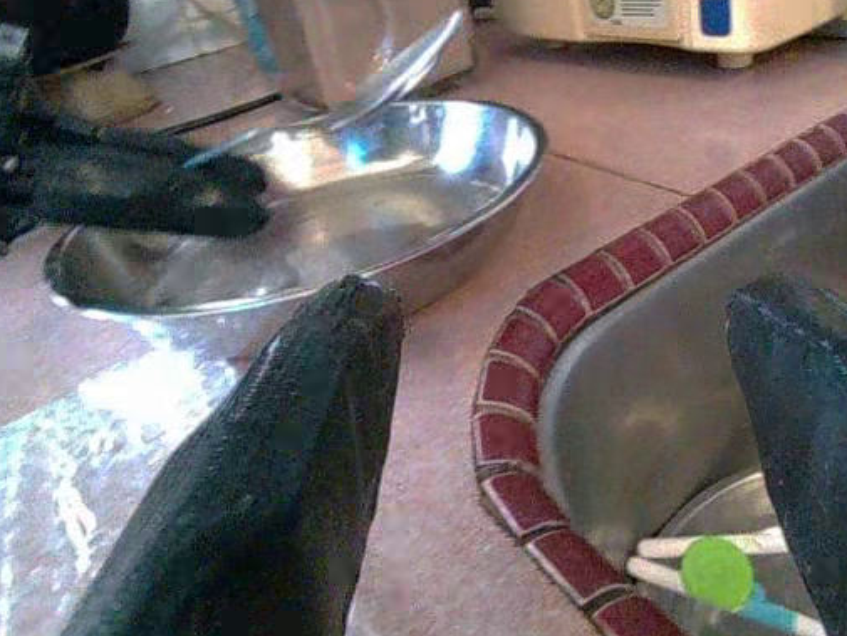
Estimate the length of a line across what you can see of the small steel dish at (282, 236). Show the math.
Physical span ≈ 15.4 cm
Opposite edges: (56, 297), (538, 169)
Span in the image = √((538 - 56)² + (297 - 169)²) = 499 px
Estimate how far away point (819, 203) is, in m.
0.294
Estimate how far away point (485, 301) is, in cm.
22.3
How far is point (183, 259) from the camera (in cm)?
26.8
